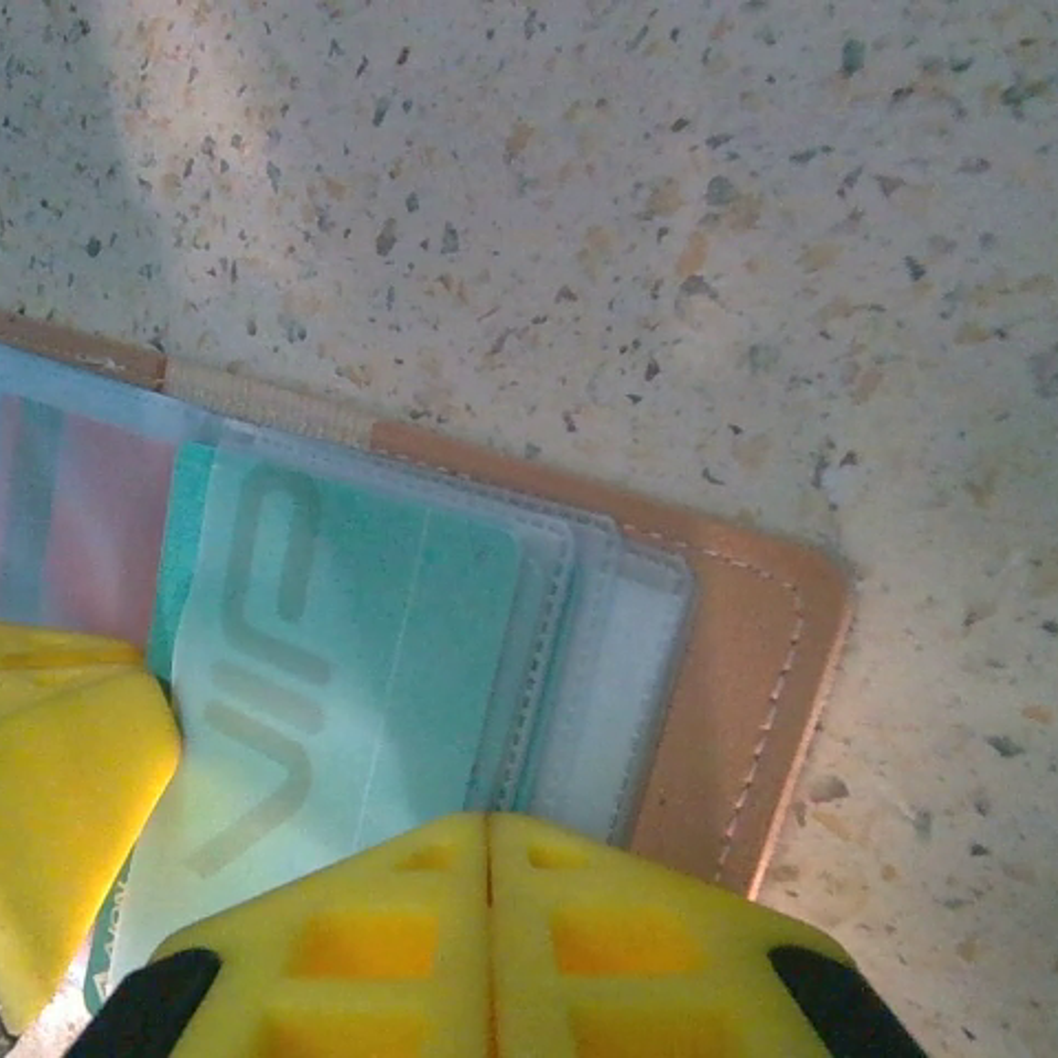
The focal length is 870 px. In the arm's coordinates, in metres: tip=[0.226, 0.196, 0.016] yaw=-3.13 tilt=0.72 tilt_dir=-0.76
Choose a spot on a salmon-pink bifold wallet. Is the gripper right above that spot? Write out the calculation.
Salmon-pink bifold wallet: pixel (739, 662)
Where the gripper would land: (529, 835)
Gap right in the picture ≈ 0.025 m
Gap up in the picture ≈ 0.022 m
Picture right, in the arm's axes = (cos(yaw), sin(yaw)) = (cos(-3.13), sin(-3.13)) = (-1.000, -0.012)
Picture up, in the arm's axes = (-sin(yaw), cos(yaw)) = (0.012, -1.000)
Move = gap right · picture right + gap up · picture up = 0.025 · (-1.000, -0.012) + 0.022 · (0.012, -1.000) = (-0.025, -0.022) m
Target = tip + move = (0.226, 0.196) + (-0.025, -0.022) = (0.201, 0.174) m
Distance to move = √((-0.025)² + (-0.022)²) = 0.033 m
Lined up (within 0.02 m)? 0.033 ≥ 0.02, so no
